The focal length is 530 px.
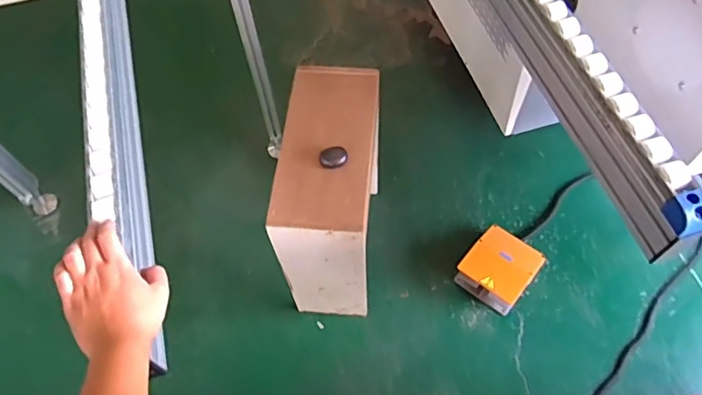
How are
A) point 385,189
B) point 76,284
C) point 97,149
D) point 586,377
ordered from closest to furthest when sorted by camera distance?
1. point 76,284
2. point 97,149
3. point 586,377
4. point 385,189

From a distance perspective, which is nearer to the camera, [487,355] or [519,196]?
[487,355]

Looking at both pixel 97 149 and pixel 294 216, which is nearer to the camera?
pixel 97 149

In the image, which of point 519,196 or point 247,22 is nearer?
point 247,22

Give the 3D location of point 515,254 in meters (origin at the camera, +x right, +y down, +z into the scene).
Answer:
(0.518, 0.179, 1.653)

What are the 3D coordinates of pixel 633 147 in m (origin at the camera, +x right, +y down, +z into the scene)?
(0.380, -0.067, 0.710)

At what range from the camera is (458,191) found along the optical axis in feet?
6.060

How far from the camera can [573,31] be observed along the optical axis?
0.808m

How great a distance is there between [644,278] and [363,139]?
3.787 ft

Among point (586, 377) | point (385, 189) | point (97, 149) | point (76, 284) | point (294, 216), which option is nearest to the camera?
point (76, 284)

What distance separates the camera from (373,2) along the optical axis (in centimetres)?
241.2

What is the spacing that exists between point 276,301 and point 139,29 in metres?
1.042

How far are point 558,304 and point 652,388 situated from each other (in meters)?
0.344

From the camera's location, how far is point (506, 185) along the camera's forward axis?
1946mm

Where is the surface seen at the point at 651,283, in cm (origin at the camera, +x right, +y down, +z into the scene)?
(99.4, 28.4, 174.1)

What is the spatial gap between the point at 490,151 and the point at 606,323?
2.404ft

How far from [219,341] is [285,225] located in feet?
2.245

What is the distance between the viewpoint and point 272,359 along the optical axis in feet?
5.174

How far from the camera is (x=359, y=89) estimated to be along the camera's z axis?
129.8 centimetres

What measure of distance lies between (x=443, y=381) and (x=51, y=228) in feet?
4.676

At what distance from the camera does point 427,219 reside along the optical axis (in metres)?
1.788

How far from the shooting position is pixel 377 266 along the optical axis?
1672 mm

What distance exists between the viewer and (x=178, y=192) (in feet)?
6.071
